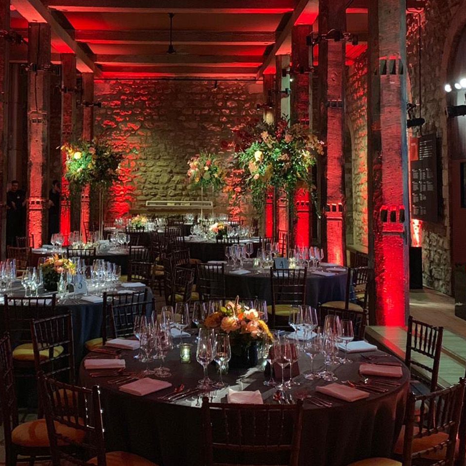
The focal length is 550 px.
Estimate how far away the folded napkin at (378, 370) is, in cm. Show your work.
Edges: (359, 368), (402, 372)
True size ~ 22.2 cm
Size in the image = sqrt((402 - 359)**2 + (372 - 368)**2) = 43 px
Depth = focal length * true size / size in the image = 550 * 22.2 / 43 = 284.0 cm
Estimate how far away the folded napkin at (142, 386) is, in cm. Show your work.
Edges: (118, 388), (171, 385)
True size ~ 24.6 cm
Size in the image = sqrt((171 - 118)**2 + (388 - 385)**2) = 53 px
Depth = focal length * true size / size in the image = 550 * 24.6 / 53 = 255.3 cm
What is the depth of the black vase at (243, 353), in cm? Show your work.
Edges: (229, 361), (258, 361)
True size ~ 14.9 cm
Size in the image = 258 - 229 = 29 px
Depth = focal length * true size / size in the image = 550 * 14.9 / 29 = 282.6 cm
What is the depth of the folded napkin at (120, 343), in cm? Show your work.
Edges: (106, 341), (140, 345)
True size ~ 20.5 cm
Size in the image = sqrt((140 - 106)**2 + (345 - 341)**2) = 34 px
Depth = focal length * true size / size in the image = 550 * 20.5 / 34 = 331.6 cm
